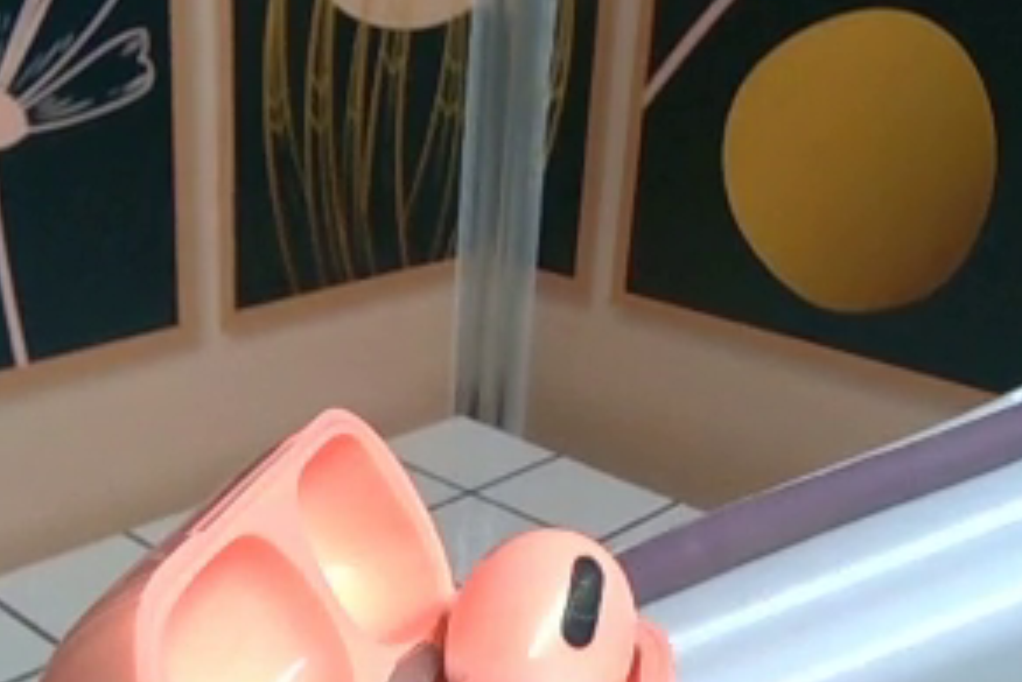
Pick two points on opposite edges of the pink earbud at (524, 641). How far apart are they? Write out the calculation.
Real span ≈ 1.5 cm
Endpoints: (446, 641), (635, 641)
Apparent span = 635 - 446 = 189 px
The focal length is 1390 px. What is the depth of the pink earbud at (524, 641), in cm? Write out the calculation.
Distance from the camera = focal length * real span / apparent span = 1390 * 1.5 / 189 = 11.0 cm
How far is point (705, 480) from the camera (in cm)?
96.6
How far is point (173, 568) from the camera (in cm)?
8.2
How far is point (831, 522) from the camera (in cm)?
17.8
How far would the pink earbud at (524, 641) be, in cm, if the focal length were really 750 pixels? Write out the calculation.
Distance from the camera = focal length * real span / apparent span = 750 * 1.5 / 189 = 6.0 cm
